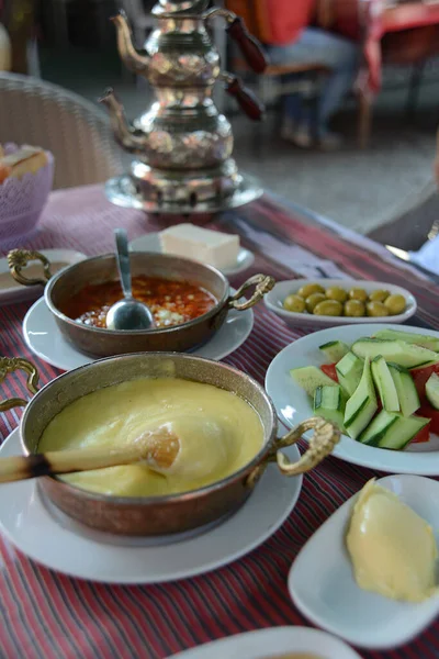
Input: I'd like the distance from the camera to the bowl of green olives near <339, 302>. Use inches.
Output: 37 inches, roughly.
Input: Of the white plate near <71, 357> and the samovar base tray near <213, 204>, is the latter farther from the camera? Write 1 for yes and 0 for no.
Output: 1
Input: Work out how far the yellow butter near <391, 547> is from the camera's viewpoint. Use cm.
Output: The depth is 65 centimetres.
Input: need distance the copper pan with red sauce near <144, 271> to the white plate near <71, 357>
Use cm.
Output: That's roughly 15 centimetres.
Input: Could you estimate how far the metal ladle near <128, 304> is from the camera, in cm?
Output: I'd estimate 87 centimetres.
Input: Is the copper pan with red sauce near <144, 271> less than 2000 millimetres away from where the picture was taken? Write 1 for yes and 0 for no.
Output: 1
